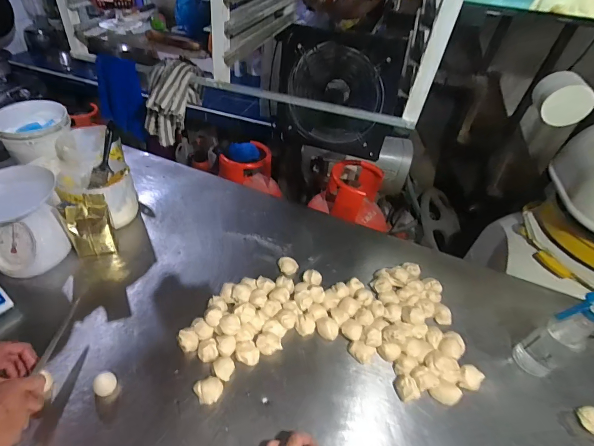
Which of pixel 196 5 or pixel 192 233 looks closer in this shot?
pixel 196 5

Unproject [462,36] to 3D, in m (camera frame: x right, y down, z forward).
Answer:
(0.690, -0.792, 1.530)

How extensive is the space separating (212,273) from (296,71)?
660mm

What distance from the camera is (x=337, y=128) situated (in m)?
1.07

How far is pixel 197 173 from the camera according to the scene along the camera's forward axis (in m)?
1.11

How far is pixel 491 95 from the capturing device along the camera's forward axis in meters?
1.61

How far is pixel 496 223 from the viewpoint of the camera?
4.280 feet

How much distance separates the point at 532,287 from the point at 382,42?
29.39 inches

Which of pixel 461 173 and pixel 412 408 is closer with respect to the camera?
pixel 412 408

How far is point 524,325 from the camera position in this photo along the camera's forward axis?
86.0 cm

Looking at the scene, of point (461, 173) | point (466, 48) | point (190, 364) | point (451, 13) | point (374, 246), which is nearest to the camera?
point (451, 13)

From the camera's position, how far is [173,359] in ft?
2.15

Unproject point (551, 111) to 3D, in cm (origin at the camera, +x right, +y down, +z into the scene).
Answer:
(58.6, -26.0, 86.4)

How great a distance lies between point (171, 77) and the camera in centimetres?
64.7

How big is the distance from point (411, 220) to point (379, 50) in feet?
3.97

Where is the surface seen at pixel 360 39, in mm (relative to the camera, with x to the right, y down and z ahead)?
(159, -472, 899)

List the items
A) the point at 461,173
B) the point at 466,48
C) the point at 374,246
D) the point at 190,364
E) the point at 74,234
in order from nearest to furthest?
the point at 190,364, the point at 74,234, the point at 374,246, the point at 466,48, the point at 461,173

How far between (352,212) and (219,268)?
0.51 meters

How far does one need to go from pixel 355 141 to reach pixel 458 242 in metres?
1.15

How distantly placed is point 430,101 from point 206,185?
1.13 meters

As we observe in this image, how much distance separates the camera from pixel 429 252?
100.3cm

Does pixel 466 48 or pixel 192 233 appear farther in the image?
pixel 466 48

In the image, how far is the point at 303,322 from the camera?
0.74 m
